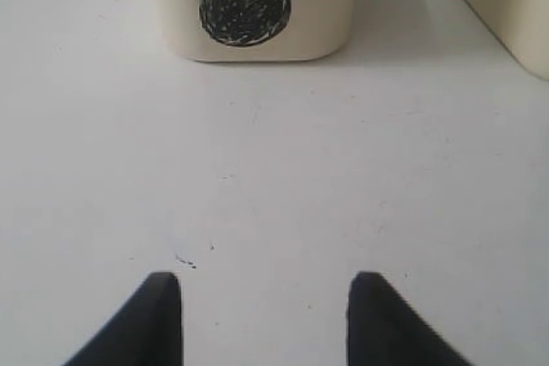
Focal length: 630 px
Q1. Horizontal and vertical move so the jaws point at the circle bin at column 230, row 7?
[1] left 2 cm and up 1 cm [2] right 2 cm and up 1 cm
A1. 1

Q2. distance camera the circle bin at column 230, row 7
[1] 46 cm [2] 22 cm
A2. 1

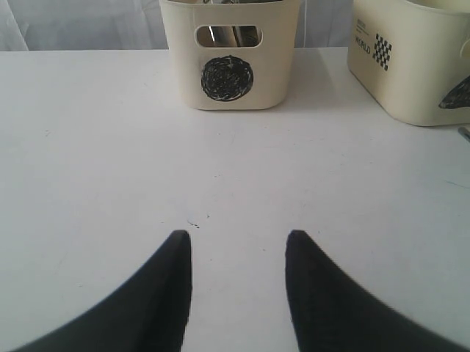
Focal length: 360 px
Q3. distance camera the circle bin at column 245, row 77
[1] 68 cm [2] 46 cm
A3. 2

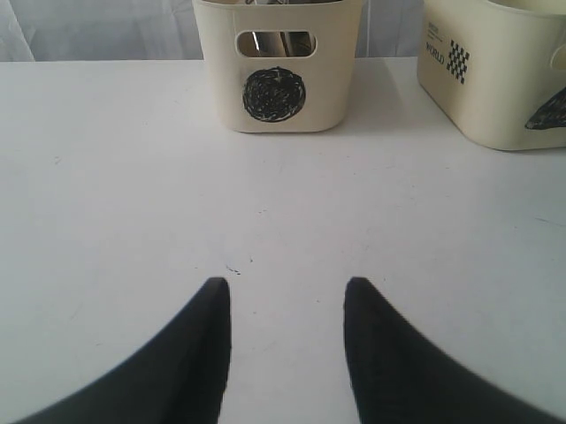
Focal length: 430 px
Q4. distance camera the circle bin at column 281, row 93
[1] 24 cm [2] 46 cm [3] 89 cm
A4. 2

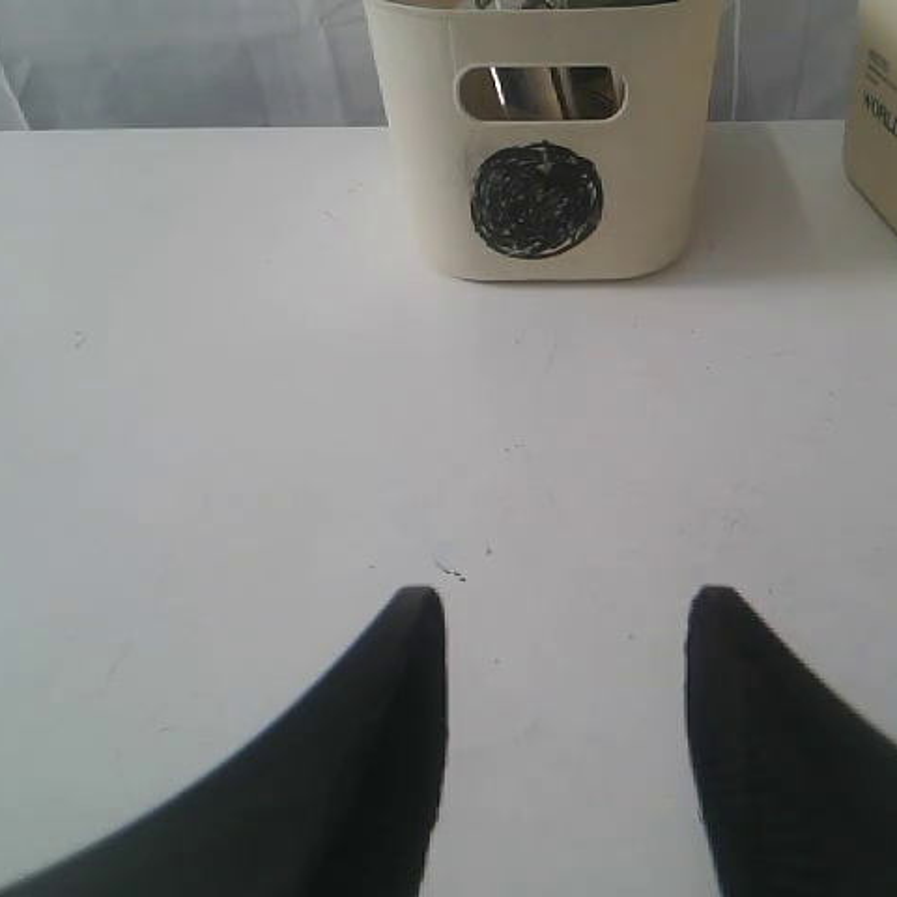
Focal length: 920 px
Q5. distance camera the circle bin at column 516, row 200
[1] 46 cm [2] 22 cm
A5. 1

